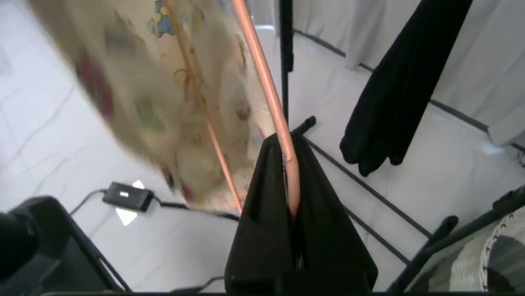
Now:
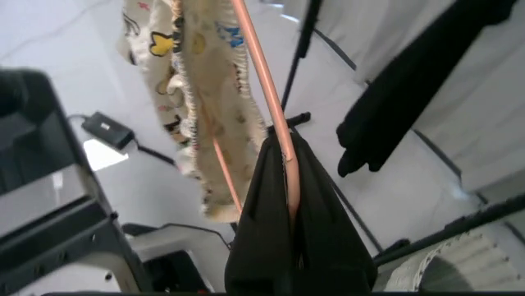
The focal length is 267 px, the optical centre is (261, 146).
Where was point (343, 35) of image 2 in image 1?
[322, 26]
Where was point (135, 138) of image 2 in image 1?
[155, 196]
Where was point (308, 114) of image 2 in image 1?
[312, 118]
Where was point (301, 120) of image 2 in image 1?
[307, 126]
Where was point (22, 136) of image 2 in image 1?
[48, 276]
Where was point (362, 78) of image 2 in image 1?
[354, 63]
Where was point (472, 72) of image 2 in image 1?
[467, 26]
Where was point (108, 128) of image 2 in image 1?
[127, 195]
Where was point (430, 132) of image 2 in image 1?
[441, 96]
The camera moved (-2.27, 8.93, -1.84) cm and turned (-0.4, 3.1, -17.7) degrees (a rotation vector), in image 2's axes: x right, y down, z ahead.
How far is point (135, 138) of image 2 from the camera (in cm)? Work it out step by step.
Same point in image 1: (155, 196)
Lens distortion: small
Corrected for the turn = (155, 196) rotated by (0.4, -3.1, 17.7) degrees = (128, 158)
Parallax in y = 158 - 138 = 20 px
Pixels from centre = 158 - 146 = 12 px
Depth = (focal length * move down - pixels from centre * move ahead) / parallax = (267 * 8.93 - 12 * (-1.84)) / 20 = (2384.31 - (-22.08)) / 20 = 2406.39 / 20 = 120.3 cm
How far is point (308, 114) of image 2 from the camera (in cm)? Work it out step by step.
Same point in image 1: (312, 118)
Lens distortion: small
Corrected for the turn = (312, 118) rotated by (0.4, -3.1, 17.7) degrees = (304, 131)
Parallax in y = 131 - 114 = 17 px
Pixels from centre = 131 - 146 = -15 px
Depth = (focal length * move down - pixels from centre * move ahead) / parallax = (267 * 8.93 - (-15) * (-1.84)) / 17 = (2384.31 - 27.6) / 17 = 2356.71 / 17 = 138.6 cm
